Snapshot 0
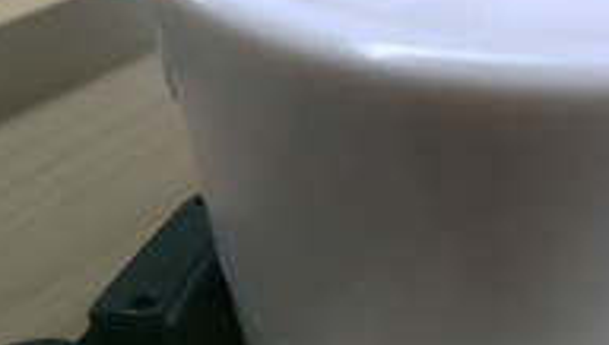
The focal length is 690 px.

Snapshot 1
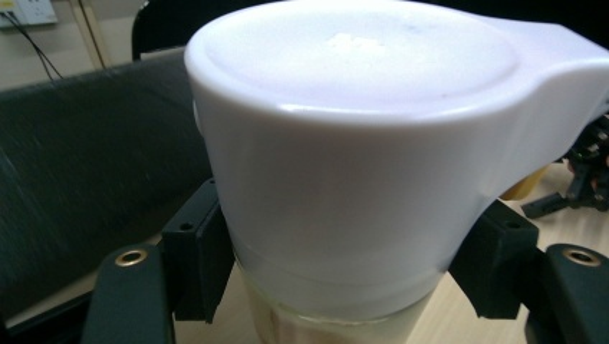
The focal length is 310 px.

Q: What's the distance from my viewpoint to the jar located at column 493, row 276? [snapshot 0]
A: I'd say 2.1 inches.
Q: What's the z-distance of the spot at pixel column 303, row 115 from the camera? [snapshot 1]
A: Close to 1.7 inches.
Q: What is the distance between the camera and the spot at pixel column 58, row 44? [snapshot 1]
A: Looks like 64.0 inches.
